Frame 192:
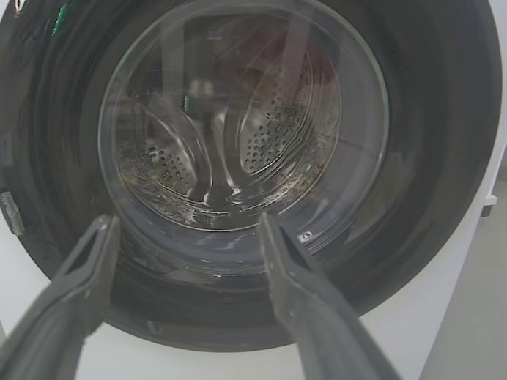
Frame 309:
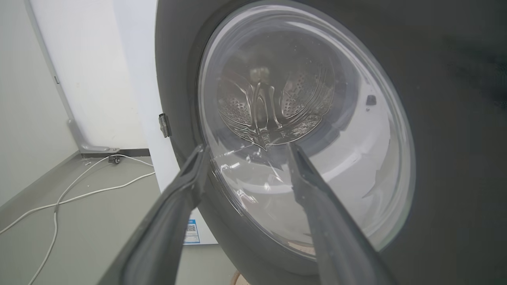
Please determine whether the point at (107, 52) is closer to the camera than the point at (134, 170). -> Yes.
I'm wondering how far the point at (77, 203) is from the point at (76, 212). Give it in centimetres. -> 6.1
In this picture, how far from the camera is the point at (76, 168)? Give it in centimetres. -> 103.5
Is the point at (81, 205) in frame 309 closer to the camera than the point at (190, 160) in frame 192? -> No.
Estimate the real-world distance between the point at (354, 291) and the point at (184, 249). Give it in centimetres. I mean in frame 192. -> 20.6
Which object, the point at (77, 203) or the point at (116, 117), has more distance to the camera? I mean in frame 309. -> point at (116, 117)
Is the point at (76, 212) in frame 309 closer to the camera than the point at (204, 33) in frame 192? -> No.
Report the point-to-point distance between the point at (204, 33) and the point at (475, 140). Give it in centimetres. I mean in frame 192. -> 28.4
